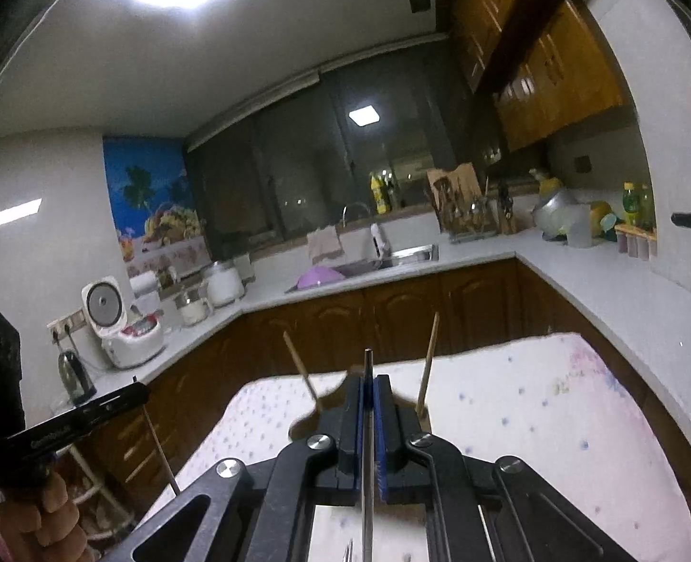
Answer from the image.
If you measured from the camera, how much farther would the spot at pixel 287,225 be than the spot at pixel 342,308 (m)?

0.75 meters

I want to know how far the spot at pixel 217,296 is from the camera. In m, please.

1.73 meters

Compute the norm of the vector from the spot at pixel 271,370 to the spot at pixel 217,296. In m, please.

0.57 meters

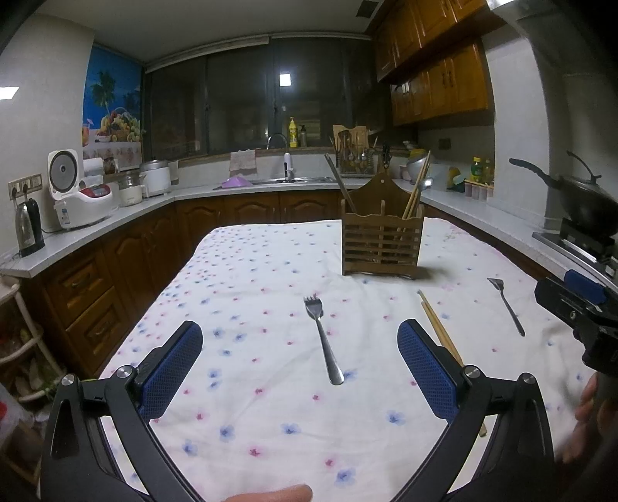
If you measured from the camera, how much farther would the spot at pixel 474,126 be than the spot at pixel 145,373 (m)?

0.99 meters

I want to know how far the spot at pixel 289,213 is from the camera. In m, please.

1.44 meters

Compute the norm of the vector from the spot at pixel 171,269 to the spot at pixel 172,392. In m, please.

1.49 meters

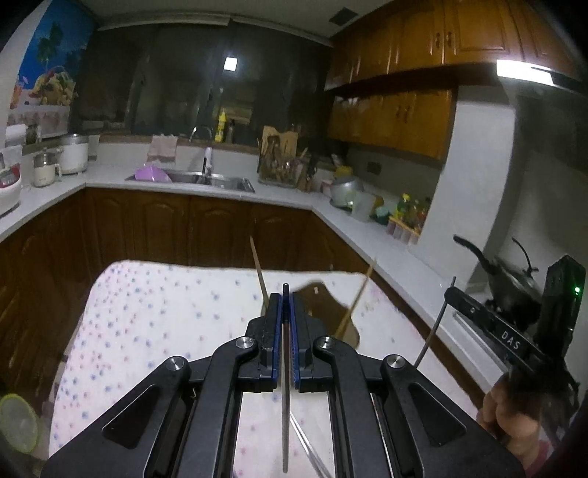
If you measured from the camera, how much farther would the spot at pixel 280,199 be than the spot at pixel 391,260 (m)?

0.51 meters

I want to know how far the spot at pixel 446,185 is from the camera. In m, please.

0.78 meters

Compute the norm of the vector from the spot at pixel 268,131 to the spot at pixel 280,199. In m, please.

0.58 meters

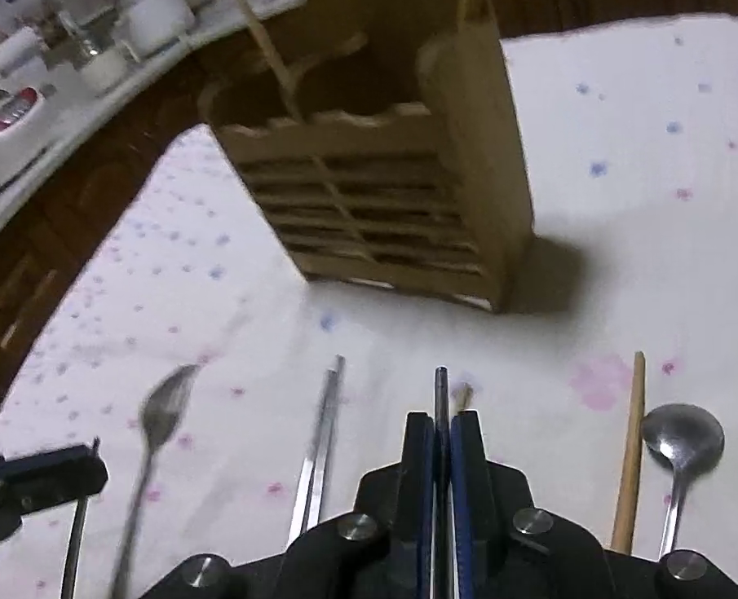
If you measured from the camera, how much farther would the spot at pixel 43,101 be than the spot at pixel 296,433 (m)?

0.78 meters

I want to know how far the spot at pixel 29,146 is from the camera. In m, please.

1.01 meters

Compute the norm of the vector from the spot at pixel 296,433 to the spot at pixel 43,101. In m, please.

1.26 meters

